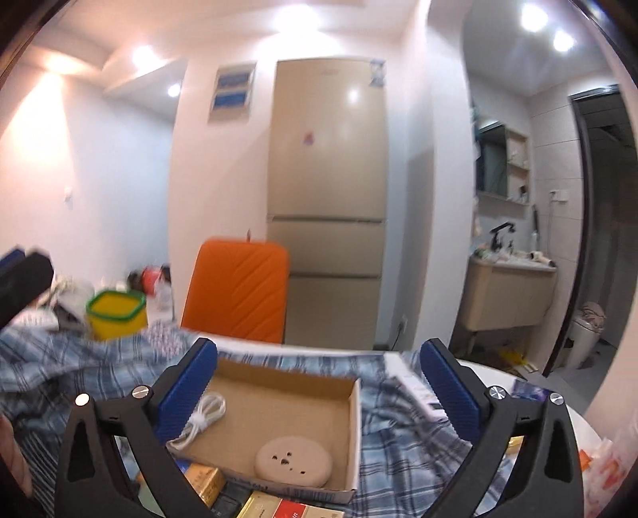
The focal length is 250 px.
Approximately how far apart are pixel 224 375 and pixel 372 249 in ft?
2.77

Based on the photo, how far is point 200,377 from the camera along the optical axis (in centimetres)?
8.6

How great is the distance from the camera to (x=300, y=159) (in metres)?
0.98

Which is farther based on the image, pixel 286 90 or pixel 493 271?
pixel 493 271

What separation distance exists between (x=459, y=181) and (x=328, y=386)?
1.16 m

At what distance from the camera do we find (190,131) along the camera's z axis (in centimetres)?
142.7

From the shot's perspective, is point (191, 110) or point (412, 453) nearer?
point (412, 453)

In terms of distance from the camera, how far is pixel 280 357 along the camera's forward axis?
436 millimetres

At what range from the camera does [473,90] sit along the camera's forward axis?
4.068ft

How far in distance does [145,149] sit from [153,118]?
18.64 inches

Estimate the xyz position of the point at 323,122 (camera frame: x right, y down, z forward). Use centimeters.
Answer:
(2.0, -64.4, 93.7)

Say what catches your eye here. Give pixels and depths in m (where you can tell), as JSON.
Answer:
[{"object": "shallow cardboard box", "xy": [278, 410], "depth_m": 0.300}, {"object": "blue plaid shirt", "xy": [60, 370]}, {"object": "white remote", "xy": [419, 392], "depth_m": 0.309}, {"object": "coiled white cable", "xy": [203, 418]}]

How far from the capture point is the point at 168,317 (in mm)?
1967

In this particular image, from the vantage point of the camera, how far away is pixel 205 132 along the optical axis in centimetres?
142.8

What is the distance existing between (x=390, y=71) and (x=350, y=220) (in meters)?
1.32

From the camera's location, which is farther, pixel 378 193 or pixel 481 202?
pixel 481 202

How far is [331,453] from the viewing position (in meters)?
0.23

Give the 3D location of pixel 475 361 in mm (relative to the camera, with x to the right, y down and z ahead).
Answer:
(1240, 729, 1548)
